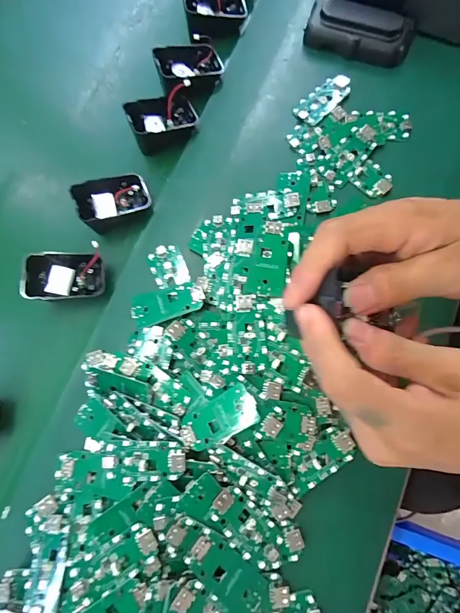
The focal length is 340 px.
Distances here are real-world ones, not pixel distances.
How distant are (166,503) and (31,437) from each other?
151mm

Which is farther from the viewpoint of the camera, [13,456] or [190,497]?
[13,456]

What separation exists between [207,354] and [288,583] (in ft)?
0.609

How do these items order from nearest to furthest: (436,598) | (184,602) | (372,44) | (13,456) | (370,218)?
(370,218), (184,602), (13,456), (372,44), (436,598)

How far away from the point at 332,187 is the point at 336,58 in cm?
15.8

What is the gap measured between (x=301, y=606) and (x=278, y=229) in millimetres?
297

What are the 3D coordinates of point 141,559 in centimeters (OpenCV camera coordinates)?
(-6.7, 18.9, 25.5)

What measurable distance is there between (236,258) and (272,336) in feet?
0.247

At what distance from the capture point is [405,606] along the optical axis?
0.536 m

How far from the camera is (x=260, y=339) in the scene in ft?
0.928

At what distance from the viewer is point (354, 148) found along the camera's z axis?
1.118 feet

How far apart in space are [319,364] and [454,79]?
1.300 feet

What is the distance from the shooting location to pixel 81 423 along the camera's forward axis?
0.952 feet

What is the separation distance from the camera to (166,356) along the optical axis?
0.965 ft

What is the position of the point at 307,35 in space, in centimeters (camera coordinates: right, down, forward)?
(8.4, -29.8, 37.8)

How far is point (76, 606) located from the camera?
24.4 centimetres

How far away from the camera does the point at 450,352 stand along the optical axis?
0.563 feet

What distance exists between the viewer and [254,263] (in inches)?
11.63

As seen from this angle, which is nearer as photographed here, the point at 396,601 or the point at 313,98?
the point at 313,98

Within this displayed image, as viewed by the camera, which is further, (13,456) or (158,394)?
(13,456)

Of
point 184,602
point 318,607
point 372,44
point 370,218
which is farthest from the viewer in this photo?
point 372,44

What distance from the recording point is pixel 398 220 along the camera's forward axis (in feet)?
0.582

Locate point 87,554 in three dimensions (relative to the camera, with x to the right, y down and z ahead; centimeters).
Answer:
(-10.7, 18.6, 25.5)
